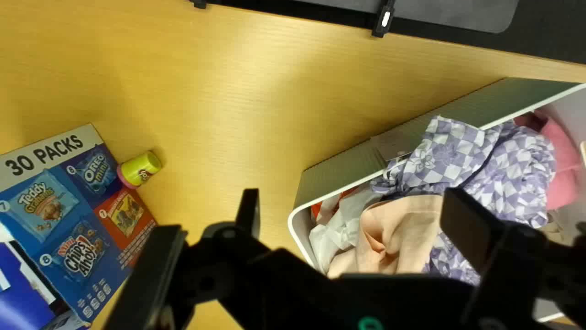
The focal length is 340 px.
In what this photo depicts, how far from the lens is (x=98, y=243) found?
0.511 metres

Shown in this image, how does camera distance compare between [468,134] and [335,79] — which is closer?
[468,134]

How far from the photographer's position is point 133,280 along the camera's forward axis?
0.092 metres

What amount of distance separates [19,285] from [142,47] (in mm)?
391

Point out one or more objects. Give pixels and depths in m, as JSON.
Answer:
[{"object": "yellow cup", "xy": [140, 169], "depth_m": 0.563}, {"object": "peach cloth", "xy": [407, 229], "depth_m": 0.371}]

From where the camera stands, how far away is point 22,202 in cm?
43.1

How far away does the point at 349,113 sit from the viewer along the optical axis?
0.541m

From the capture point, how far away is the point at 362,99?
0.532 metres

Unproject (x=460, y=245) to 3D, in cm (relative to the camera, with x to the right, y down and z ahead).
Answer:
(7.2, 3.4, 14.4)

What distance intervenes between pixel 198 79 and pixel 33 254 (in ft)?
1.069

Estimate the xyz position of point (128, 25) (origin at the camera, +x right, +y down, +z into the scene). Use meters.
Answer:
(-0.256, -0.219, 0.522)

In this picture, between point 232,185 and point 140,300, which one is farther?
point 232,185

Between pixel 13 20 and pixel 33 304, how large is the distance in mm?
440

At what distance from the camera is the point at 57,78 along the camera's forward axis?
0.561m

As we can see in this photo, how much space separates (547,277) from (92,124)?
649 mm

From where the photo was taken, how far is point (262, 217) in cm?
61.9

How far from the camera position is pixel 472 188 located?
395 mm

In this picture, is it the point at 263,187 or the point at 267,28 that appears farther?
the point at 263,187
